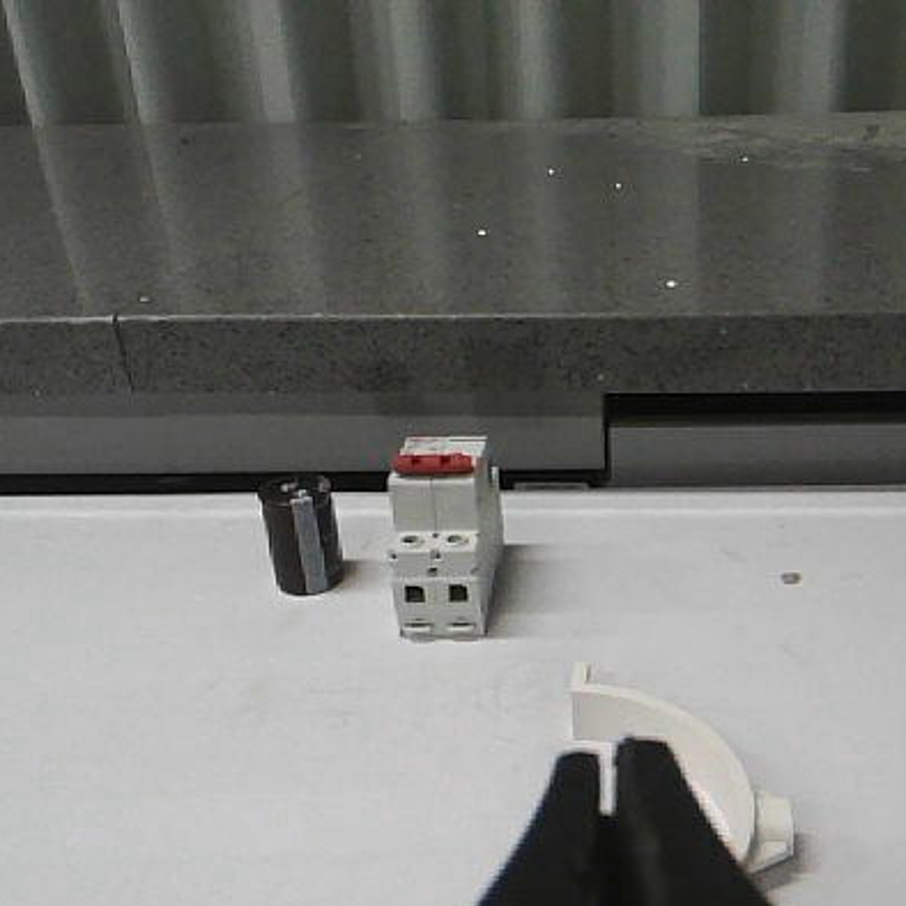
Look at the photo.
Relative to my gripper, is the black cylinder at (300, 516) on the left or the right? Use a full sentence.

To bring the tool in line with the black cylinder at (300, 516), nudge it left.

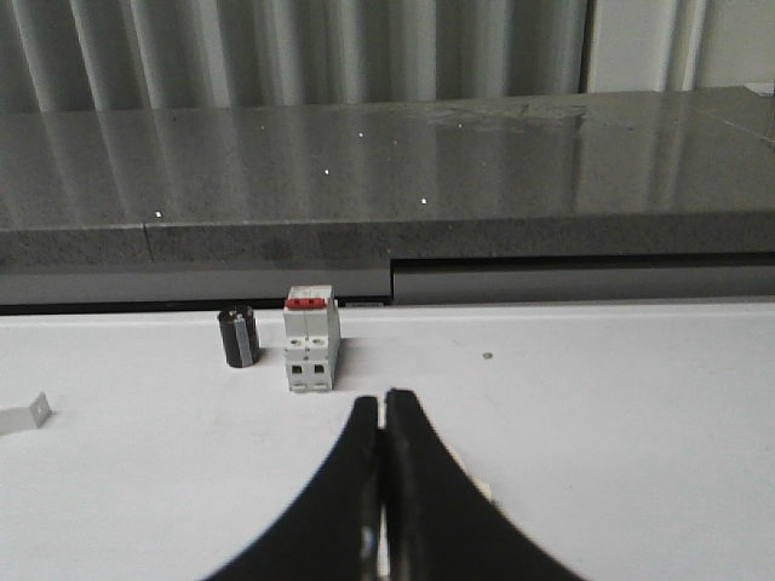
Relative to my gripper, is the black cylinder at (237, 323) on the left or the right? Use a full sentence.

To bring the tool in line with the black cylinder at (237, 323), nudge it left.

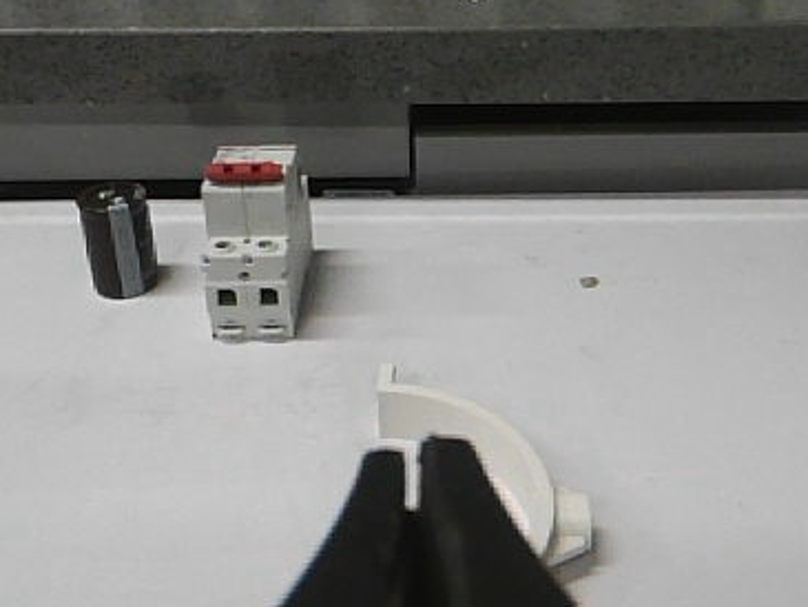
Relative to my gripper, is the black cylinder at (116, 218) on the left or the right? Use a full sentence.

To bring the tool in line with the black cylinder at (116, 218), nudge it left.

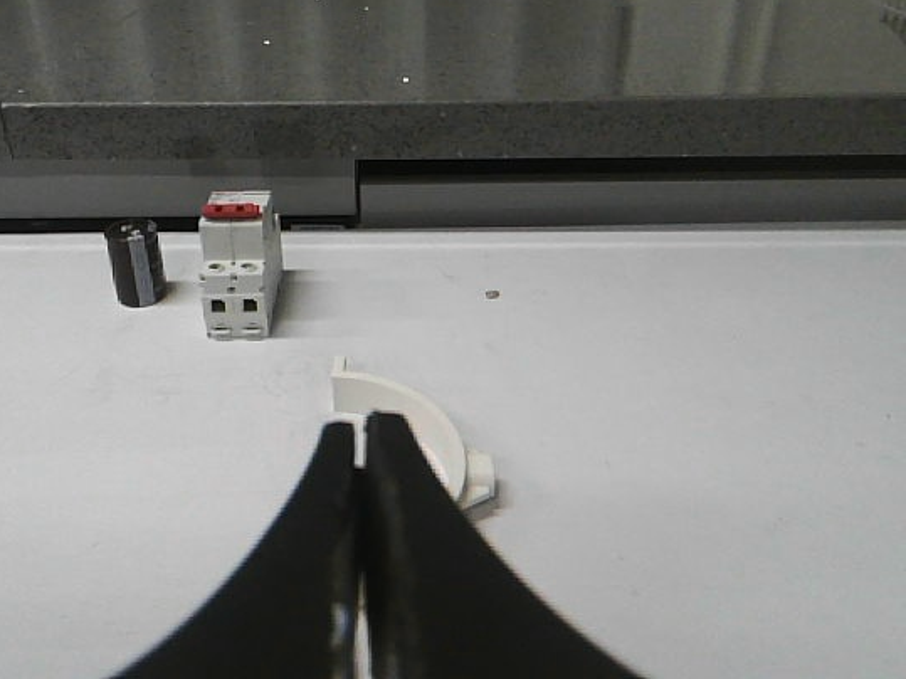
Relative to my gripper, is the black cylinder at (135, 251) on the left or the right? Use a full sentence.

To bring the tool in line with the black cylinder at (135, 251), nudge it left.

